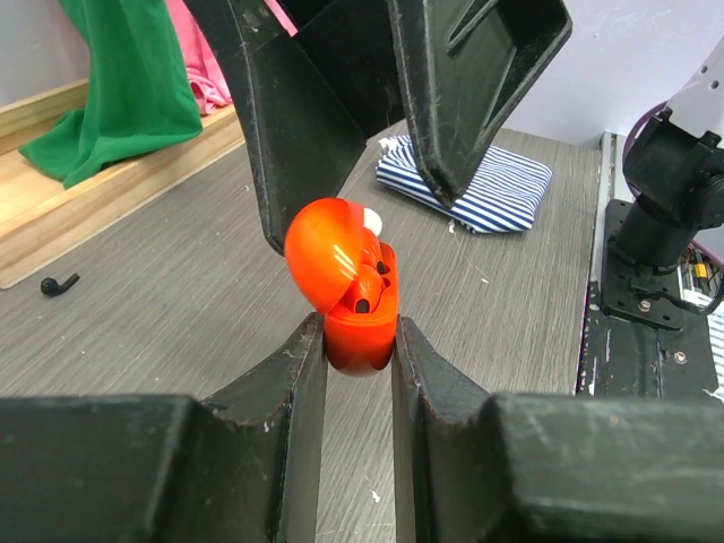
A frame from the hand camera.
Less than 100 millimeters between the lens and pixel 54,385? nope
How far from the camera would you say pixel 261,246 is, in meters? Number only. 0.459
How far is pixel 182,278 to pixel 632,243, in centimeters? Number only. 44.6
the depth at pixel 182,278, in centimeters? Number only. 42.0
